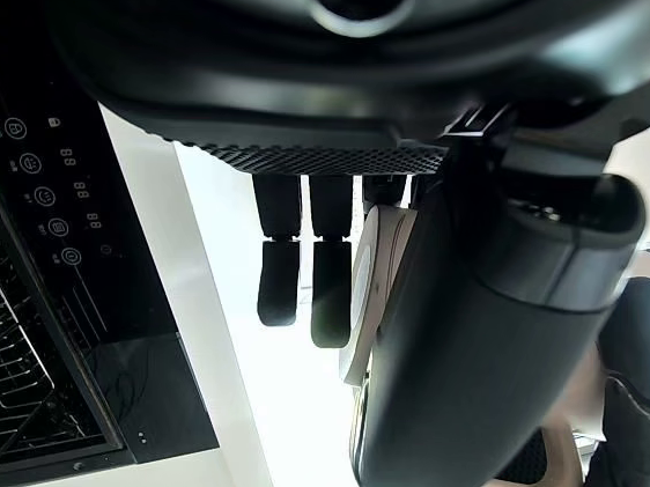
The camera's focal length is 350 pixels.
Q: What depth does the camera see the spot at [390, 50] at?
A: 4.7 centimeters
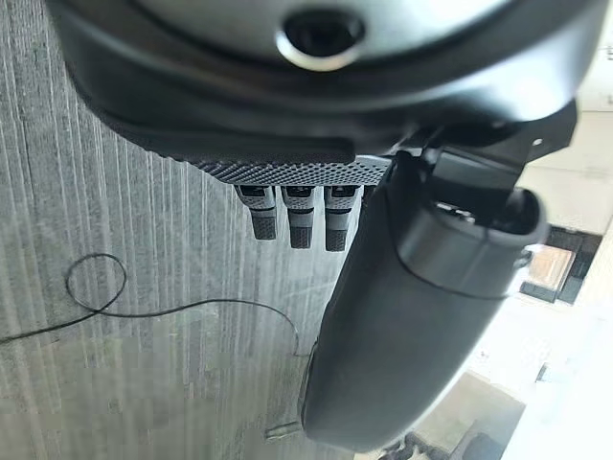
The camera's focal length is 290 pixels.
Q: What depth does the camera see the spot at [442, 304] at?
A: 6.0 centimeters
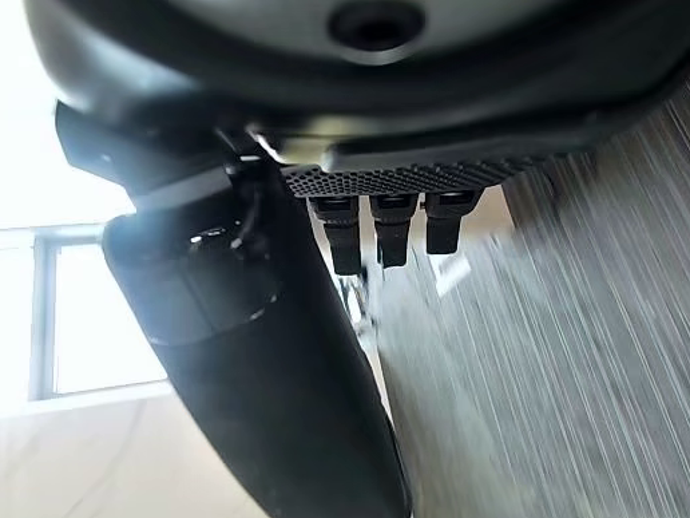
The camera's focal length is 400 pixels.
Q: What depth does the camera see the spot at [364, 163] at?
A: 6.3 centimeters
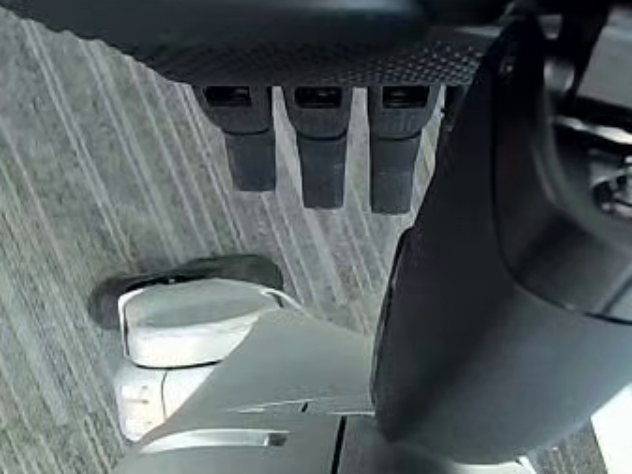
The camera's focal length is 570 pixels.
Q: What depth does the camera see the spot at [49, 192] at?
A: 56.1 centimeters
